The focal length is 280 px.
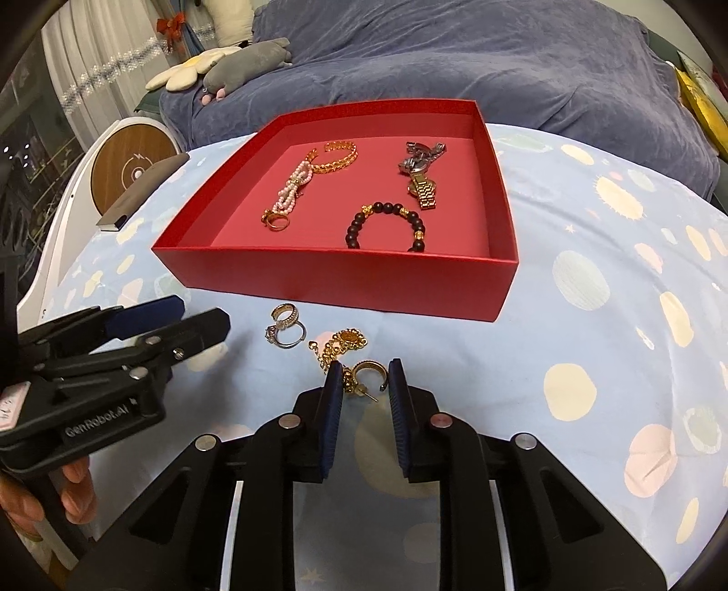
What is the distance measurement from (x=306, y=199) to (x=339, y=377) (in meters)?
0.182

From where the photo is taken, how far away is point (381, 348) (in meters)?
0.148

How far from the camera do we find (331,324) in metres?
0.162

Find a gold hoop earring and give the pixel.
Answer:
(367, 374)

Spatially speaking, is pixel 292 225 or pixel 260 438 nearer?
pixel 260 438

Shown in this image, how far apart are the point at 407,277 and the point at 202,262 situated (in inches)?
5.25

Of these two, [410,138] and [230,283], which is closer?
[230,283]

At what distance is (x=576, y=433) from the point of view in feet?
0.320

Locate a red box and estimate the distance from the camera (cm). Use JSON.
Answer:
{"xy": [336, 281], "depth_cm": 14.8}

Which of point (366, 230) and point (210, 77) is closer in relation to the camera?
point (366, 230)

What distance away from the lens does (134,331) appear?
0.423 feet

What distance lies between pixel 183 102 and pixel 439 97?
106.6cm

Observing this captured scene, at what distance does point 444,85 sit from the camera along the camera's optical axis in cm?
56.9

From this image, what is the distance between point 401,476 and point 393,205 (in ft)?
0.615

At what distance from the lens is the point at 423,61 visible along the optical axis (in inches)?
23.34

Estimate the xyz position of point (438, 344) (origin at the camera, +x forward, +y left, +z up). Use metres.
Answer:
(0.143, -0.039, -0.026)

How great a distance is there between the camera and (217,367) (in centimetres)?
15.6

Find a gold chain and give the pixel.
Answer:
(340,343)

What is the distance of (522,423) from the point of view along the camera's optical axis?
110mm

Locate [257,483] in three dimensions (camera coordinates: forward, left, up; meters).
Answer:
(0.053, 0.026, -0.046)
